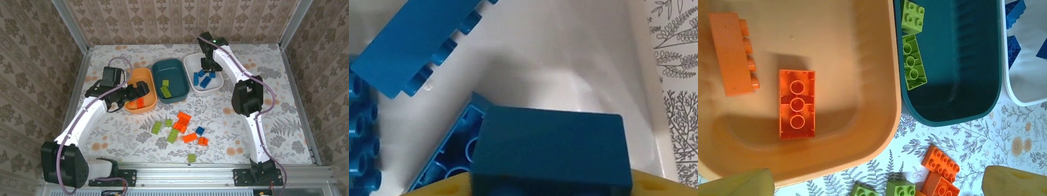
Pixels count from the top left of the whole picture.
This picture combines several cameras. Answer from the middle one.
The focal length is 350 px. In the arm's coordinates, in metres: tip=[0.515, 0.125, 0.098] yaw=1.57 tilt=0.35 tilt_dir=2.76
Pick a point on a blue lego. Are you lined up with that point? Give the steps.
Blue lego: at (550, 153)
Where the gripper would land: (549, 186)
Gap right in the picture ≈ -0.003 m
Gap up in the picture ≈ 0.017 m
Picture right, in the arm's axes = (cos(yaw), sin(yaw)) = (cos(1.57), sin(1.57)) = (0.001, 1.000)
Picture up, in the arm's axes = (-sin(yaw), cos(yaw)) = (-1.000, 0.001)
Move = gap right × picture right + gap up × picture up = -0.003 × (0.001, 1.000) + 0.017 × (-1.000, 0.001) = (-0.017, -0.003) m
Target = tip + move = (0.515, 0.125) + (-0.017, -0.003) = (0.498, 0.122) m
Distance to move = √((-0.017)² + (-0.003)²) = 0.017 m
Lined up (within 0.02 m)? 0.017 < 0.02, so yes
